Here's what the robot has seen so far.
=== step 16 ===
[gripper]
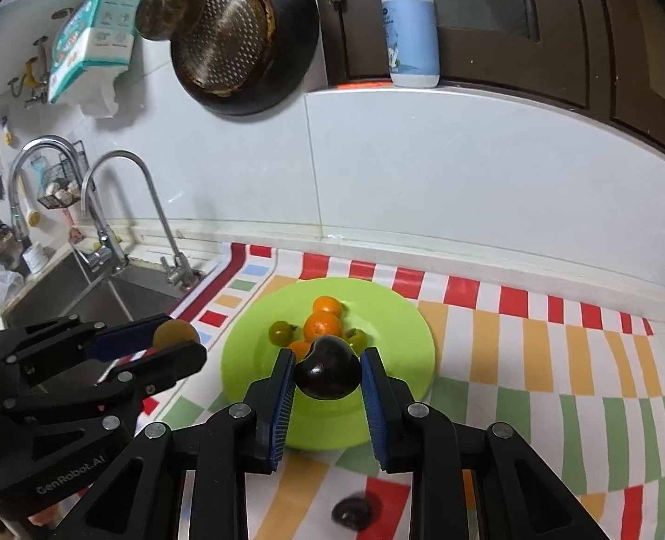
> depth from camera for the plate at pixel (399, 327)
~298 mm
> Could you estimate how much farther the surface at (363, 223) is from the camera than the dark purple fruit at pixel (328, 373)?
~270 mm
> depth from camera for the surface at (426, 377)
~238 mm
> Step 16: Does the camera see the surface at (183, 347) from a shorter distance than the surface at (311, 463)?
yes
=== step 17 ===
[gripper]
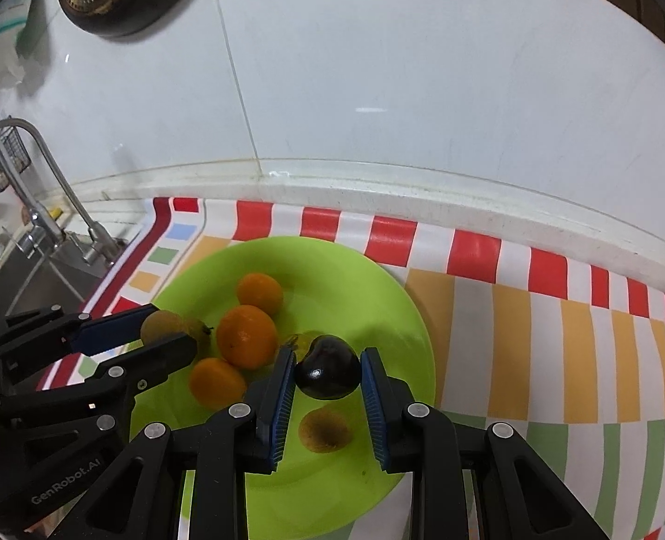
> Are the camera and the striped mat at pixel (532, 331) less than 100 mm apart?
no
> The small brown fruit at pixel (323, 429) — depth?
~128 mm
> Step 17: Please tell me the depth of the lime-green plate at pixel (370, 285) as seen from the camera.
~196 mm
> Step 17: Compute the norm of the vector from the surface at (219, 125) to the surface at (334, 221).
~143 mm
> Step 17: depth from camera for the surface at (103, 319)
~111 mm
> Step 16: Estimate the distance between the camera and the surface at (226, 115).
~340 mm
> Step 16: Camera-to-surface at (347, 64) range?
~311 mm
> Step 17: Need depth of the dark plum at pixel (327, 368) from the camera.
~108 mm
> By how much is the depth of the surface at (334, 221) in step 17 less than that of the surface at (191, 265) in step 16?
229 mm
